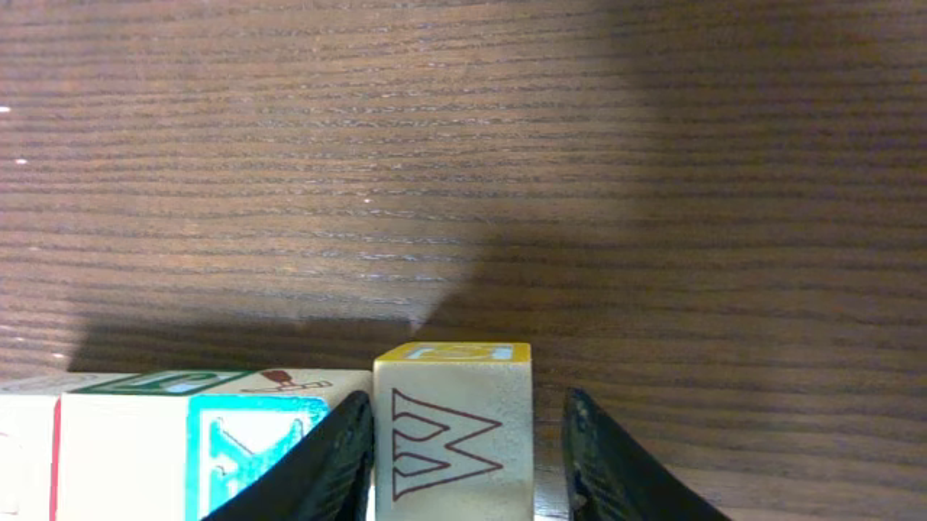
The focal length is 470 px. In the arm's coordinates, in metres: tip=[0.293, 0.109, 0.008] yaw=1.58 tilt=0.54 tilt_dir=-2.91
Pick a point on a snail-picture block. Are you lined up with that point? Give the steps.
Snail-picture block: pixel (31, 395)
Spot straight below the gripper: (458, 430)
Offset right in the picture ≈ -0.089 m
Offset up in the picture ≈ 0.006 m
Picture right, in the arm's axes = (cos(yaw), sin(yaw)) = (cos(1.58), sin(1.58)) = (-0.009, 1.000)
Picture up, in the arm's axes = (-sin(yaw), cos(yaw)) = (-1.000, -0.009)
Move = offset right × picture right + offset up × picture up = -0.089 × (-0.009, 1.000) + 0.006 × (-1.000, -0.009) = (-0.005, -0.089) m
Goal = tip + move = (0.293, 0.109) + (-0.005, -0.089) = (0.288, 0.020) m
Length of the move = √((-0.005)² + (-0.089)²) = 0.089 m
Lined up (within 0.02 m)? 0.089 ≥ 0.02, so no
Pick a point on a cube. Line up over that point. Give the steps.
Cube: pixel (452, 385)
Spot straight below the gripper: (458, 430)
Offset right in the picture ≈ 0.000 m
Offset up in the picture ≈ 0.011 m
Picture right, in the arm's axes = (cos(yaw), sin(yaw)) = (cos(1.58), sin(1.58)) = (-0.009, 1.000)
Picture up, in the arm's axes = (-sin(yaw), cos(yaw)) = (-1.000, -0.009)
Move = offset right × picture right + offset up × picture up = 0.000 × (-0.009, 1.000) + 0.011 × (-1.000, -0.009) = (-0.011, 0.000) m
Goal = tip + move = (0.293, 0.109) + (-0.011, 0.000) = (0.282, 0.109) m
Length of the move = √((-0.011)² + 0.000²) = 0.011 m
Already lined up (within 0.02 m)? 0.011 < 0.02, so yes
